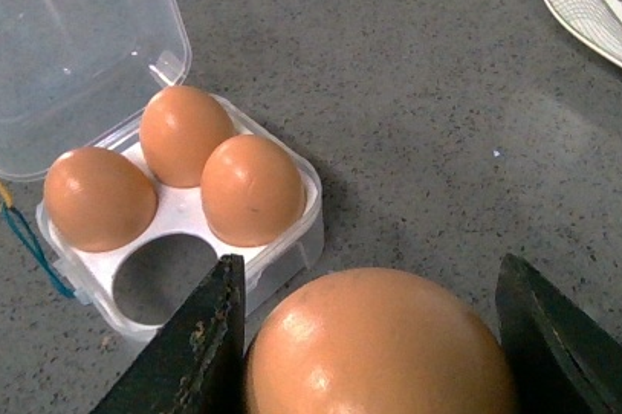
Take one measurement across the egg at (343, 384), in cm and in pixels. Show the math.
Real size ~ 3.7 cm
Edges: (243, 384), (512, 384)
Size in pixels = 512 - 243 = 269 px
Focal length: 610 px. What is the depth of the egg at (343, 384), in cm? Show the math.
Depth = focal length * real size / size in pixels = 610 * 3.7 / 269 = 8.4 cm
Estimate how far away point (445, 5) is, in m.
0.38
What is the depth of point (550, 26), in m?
0.36
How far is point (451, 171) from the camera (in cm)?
29.5
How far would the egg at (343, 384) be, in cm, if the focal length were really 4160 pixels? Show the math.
Depth = focal length * real size / size in pixels = 4160 * 3.7 / 269 = 57.2 cm
